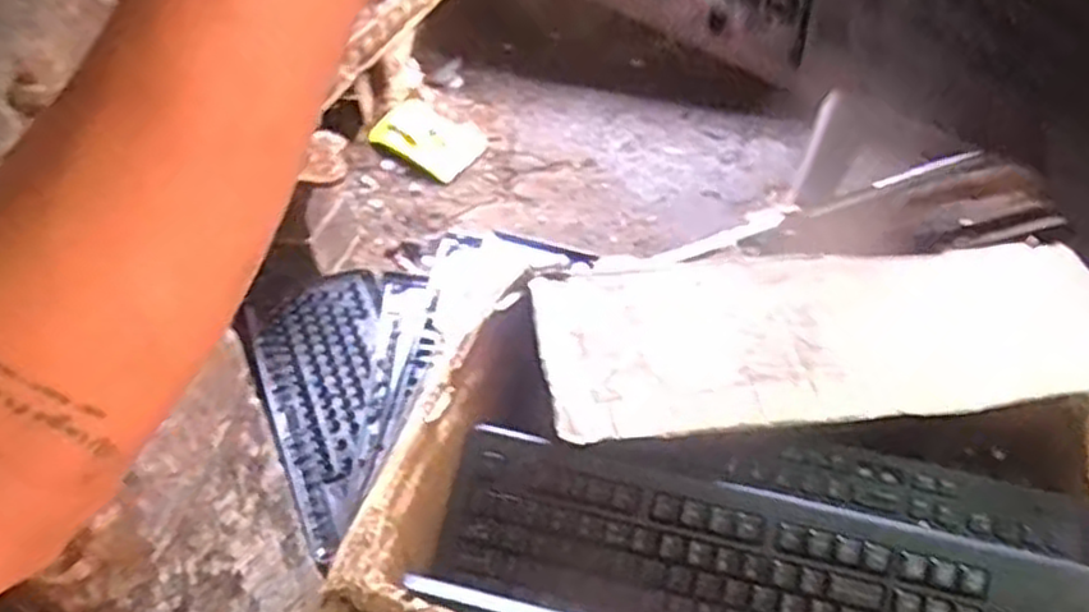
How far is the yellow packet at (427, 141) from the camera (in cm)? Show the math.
Endpoints: (382, 115), (474, 164)
Physical size ≈ 17.7 cm
Apparent size = √((474 - 382)² + (164 - 115)²) = 104 px
Focal length ≈ 880 px
Depth = focal length × physical size / apparent size = 880 × 17.7 / 104 = 149.8 cm
